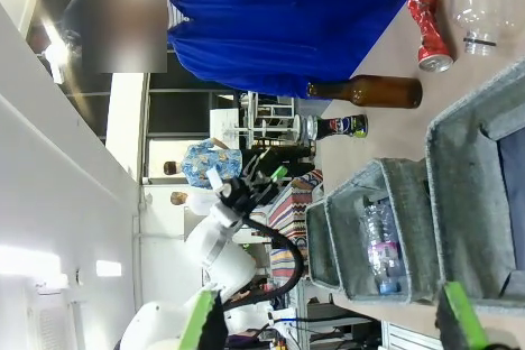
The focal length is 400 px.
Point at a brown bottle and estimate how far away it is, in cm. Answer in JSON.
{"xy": [366, 91], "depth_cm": 63.6}
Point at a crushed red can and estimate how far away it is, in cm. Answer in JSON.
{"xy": [433, 55], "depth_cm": 54.9}
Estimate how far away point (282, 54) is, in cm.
99.9
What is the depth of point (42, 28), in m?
4.101
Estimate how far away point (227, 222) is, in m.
0.936
